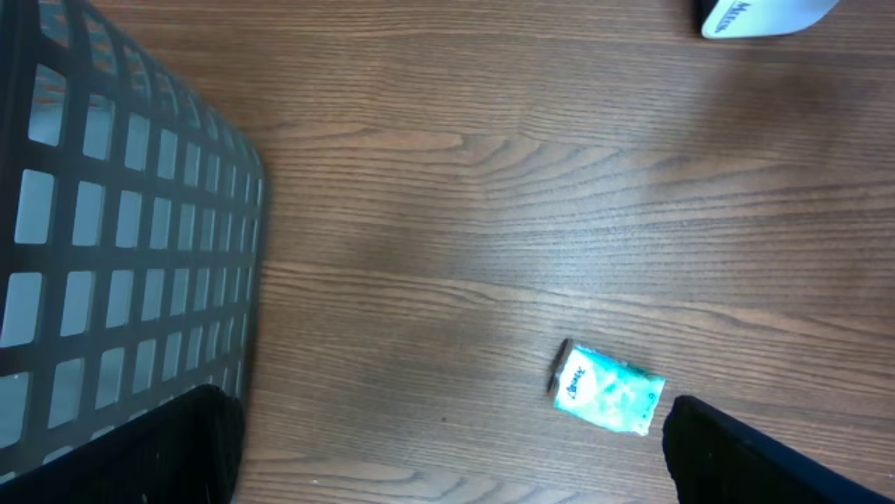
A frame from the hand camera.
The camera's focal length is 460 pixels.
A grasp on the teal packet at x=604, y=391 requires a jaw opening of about 5 cm.
